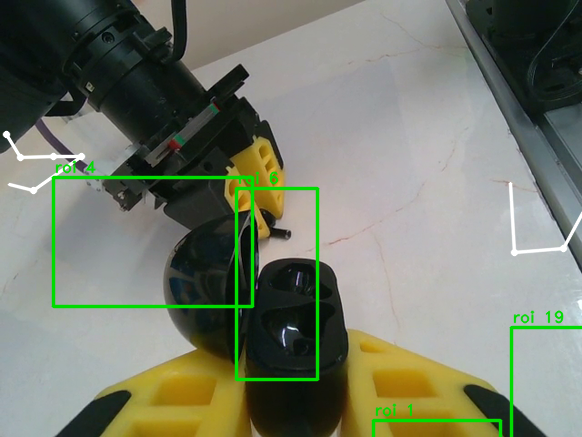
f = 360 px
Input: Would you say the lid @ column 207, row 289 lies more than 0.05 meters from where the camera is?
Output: yes
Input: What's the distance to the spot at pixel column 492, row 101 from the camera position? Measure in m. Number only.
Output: 0.261
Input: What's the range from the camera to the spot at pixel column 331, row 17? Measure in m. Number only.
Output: 0.518
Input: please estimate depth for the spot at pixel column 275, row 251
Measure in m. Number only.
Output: 0.249
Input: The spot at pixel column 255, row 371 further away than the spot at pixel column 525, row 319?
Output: no
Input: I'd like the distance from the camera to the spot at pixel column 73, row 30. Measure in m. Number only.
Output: 0.179
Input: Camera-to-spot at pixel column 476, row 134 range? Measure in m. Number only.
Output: 0.246
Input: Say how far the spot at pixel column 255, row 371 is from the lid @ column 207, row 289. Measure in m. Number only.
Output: 0.017
